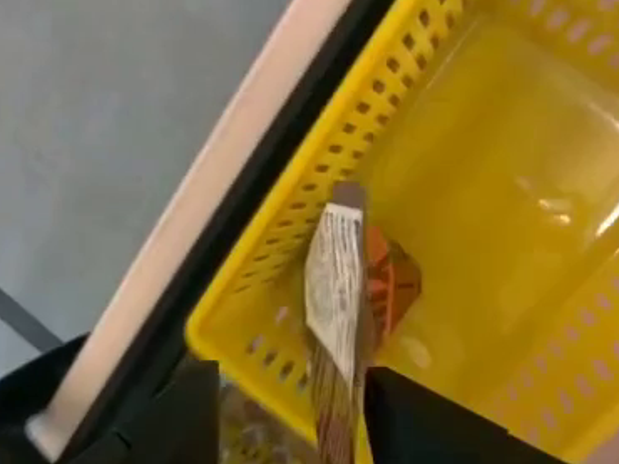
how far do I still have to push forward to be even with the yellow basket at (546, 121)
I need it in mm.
~91 mm
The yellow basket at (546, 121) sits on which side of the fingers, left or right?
Right
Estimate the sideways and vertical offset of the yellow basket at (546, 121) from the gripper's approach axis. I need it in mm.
90 mm to the right, 47 mm up
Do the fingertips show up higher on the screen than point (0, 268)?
No
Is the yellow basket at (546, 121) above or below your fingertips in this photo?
Above
